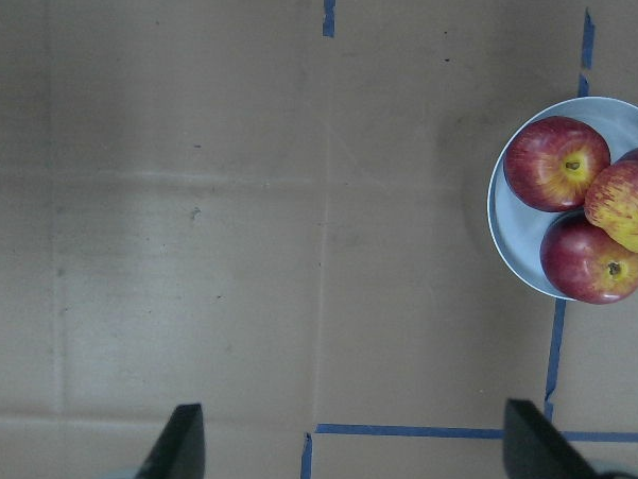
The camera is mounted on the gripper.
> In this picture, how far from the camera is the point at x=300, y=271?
462 millimeters
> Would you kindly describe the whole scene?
A light-coloured dish holding red and yellow apples sits at the right side of a brown, cardboard-like surface. Strips of blue tape mark lines on the surface, and two dark gripper fingers show at the bottom edge. The rest of the surface is mostly empty.
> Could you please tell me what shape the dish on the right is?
The dish is round.
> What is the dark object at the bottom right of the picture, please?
A gripper finger
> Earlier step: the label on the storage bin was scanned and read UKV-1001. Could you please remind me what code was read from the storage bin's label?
UKV-1001
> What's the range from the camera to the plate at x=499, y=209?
444 millimeters
